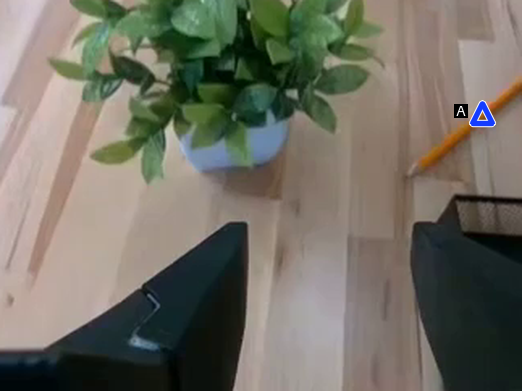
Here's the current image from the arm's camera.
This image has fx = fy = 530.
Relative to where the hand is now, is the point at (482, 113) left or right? right
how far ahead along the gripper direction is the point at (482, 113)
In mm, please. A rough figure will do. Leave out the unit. 282
